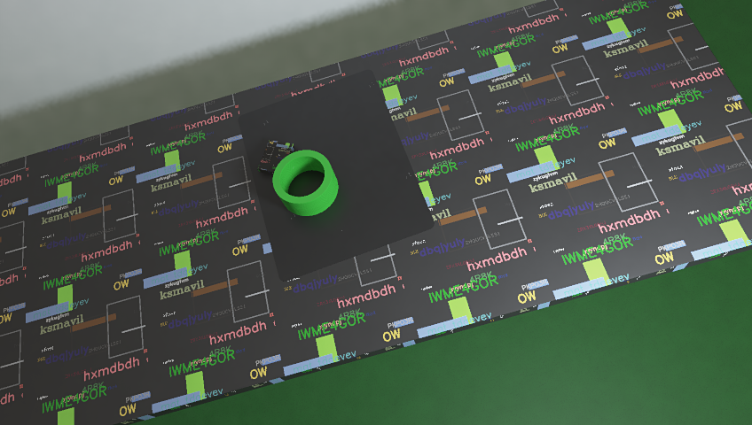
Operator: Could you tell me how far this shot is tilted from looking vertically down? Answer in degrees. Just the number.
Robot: 27
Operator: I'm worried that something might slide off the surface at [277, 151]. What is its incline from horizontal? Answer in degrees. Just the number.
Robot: 0
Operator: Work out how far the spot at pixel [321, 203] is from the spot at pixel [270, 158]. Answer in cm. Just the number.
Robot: 14
